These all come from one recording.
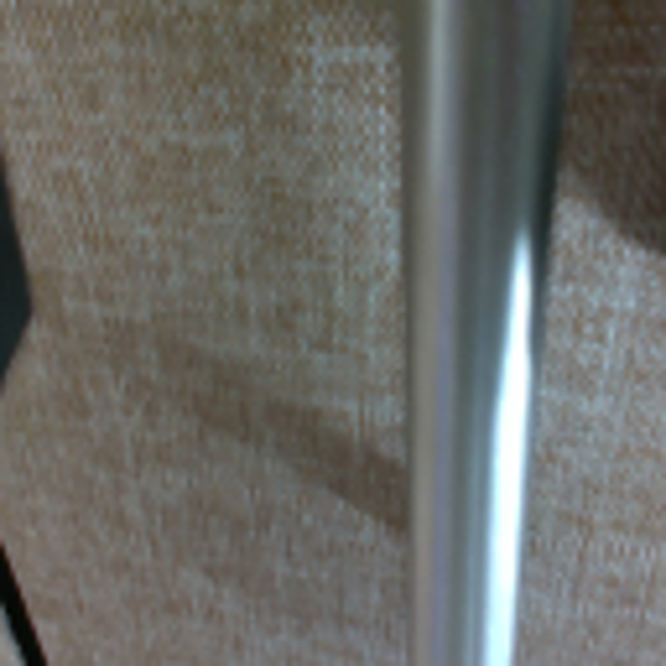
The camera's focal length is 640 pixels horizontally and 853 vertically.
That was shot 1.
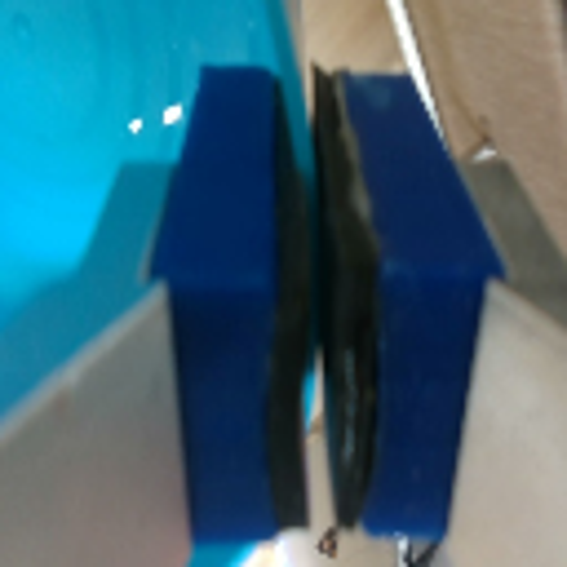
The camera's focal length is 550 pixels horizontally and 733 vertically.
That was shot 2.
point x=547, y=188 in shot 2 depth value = 73 centimetres.
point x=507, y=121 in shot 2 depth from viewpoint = 67 centimetres.
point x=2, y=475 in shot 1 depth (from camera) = 10 centimetres.
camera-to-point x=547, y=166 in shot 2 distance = 70 centimetres.
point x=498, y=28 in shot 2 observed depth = 59 centimetres.
